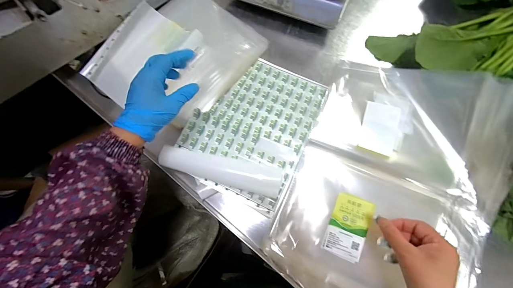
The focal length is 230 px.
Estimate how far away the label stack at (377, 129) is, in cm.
43.3
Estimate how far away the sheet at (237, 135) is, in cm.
46.1
